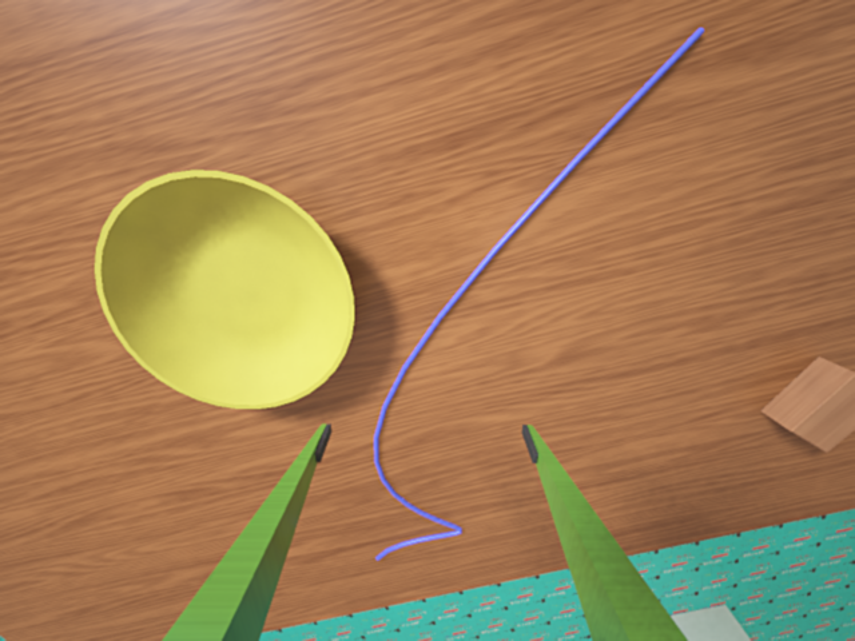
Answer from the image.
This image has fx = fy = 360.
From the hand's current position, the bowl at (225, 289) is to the left.
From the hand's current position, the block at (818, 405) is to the right.
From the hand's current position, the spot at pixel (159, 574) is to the left.
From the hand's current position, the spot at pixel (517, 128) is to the right.
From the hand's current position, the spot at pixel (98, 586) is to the left.
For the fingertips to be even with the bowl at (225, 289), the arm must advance 101 millimetres.
